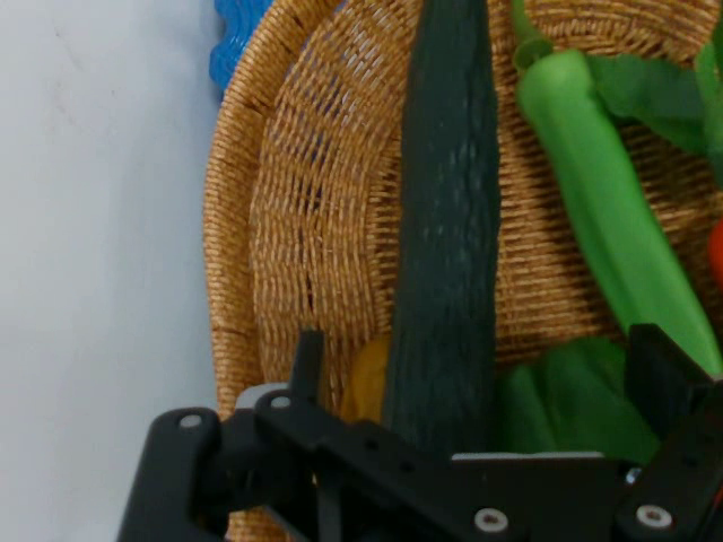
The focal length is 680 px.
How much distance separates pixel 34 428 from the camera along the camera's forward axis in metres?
0.349

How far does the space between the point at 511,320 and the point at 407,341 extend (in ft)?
0.274

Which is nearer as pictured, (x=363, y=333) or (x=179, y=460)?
(x=179, y=460)

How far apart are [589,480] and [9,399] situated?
0.310 meters

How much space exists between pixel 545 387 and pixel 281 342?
4.42 inches

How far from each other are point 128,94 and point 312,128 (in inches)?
6.78

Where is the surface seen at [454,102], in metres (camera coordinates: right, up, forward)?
(0.031, 0.057, 0.232)

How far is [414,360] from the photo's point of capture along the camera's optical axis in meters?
0.215

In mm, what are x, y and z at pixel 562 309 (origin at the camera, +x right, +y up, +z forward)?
(82, -16, 282)

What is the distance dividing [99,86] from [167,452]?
0.340m

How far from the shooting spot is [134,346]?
0.412 meters

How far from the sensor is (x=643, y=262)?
0.246 metres

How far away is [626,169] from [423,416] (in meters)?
0.122

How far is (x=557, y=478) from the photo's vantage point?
11.2 centimetres

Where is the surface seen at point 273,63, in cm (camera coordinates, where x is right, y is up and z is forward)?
(-3.6, 8.5, 28.4)

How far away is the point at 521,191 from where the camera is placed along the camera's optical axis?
298 millimetres

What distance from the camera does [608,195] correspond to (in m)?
0.253

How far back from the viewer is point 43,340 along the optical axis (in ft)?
1.173

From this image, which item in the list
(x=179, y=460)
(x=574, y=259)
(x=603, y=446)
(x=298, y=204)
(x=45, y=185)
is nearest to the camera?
(x=179, y=460)

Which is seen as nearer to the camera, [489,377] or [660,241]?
[489,377]

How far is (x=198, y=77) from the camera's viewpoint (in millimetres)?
484

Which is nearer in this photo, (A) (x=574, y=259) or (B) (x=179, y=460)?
(B) (x=179, y=460)

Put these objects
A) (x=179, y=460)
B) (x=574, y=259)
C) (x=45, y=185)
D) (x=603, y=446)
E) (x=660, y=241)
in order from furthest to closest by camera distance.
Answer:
(x=45, y=185)
(x=574, y=259)
(x=660, y=241)
(x=603, y=446)
(x=179, y=460)
